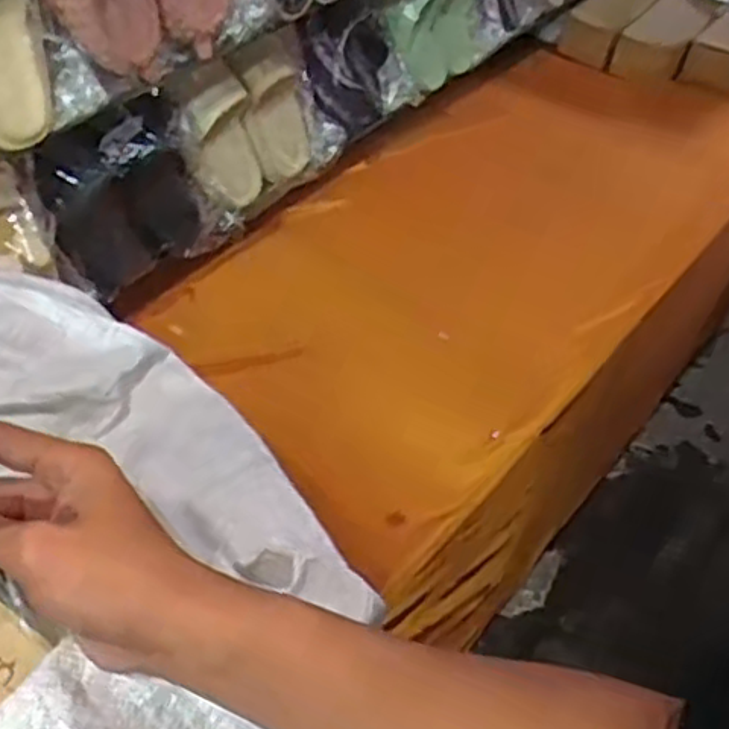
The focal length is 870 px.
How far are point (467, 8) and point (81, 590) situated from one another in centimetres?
131.4

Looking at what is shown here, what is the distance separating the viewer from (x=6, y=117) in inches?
30.10

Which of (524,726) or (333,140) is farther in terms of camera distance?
(333,140)

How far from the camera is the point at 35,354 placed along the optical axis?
550 millimetres

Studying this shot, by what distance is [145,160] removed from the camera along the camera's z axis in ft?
3.195

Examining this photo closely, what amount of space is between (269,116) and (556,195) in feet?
2.726

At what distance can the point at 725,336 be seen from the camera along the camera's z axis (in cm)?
215.9

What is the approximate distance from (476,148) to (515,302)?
1.429 ft

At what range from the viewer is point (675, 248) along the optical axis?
1893mm

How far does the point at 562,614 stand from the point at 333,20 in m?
1.184

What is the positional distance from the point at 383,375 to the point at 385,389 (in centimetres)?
3.1

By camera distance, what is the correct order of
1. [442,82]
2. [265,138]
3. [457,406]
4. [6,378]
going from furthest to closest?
1. [457,406]
2. [442,82]
3. [265,138]
4. [6,378]

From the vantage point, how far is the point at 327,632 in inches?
14.32

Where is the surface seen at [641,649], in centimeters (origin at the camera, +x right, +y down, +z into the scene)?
(53.8, 55.6, 174.4)

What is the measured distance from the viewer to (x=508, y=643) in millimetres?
1656

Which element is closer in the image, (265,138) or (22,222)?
(22,222)

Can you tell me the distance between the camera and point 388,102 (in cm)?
136.5

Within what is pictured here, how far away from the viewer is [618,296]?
196.2cm

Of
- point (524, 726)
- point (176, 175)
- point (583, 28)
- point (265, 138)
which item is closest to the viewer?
point (524, 726)

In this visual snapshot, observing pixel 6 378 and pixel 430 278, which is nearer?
pixel 6 378

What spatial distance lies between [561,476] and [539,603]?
272 mm

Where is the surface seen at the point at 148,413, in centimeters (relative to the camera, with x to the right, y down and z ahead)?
(-14.6, 3.3, 57.5)

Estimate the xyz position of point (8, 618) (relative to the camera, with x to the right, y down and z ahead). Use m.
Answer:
(-0.159, 0.114, 0.375)
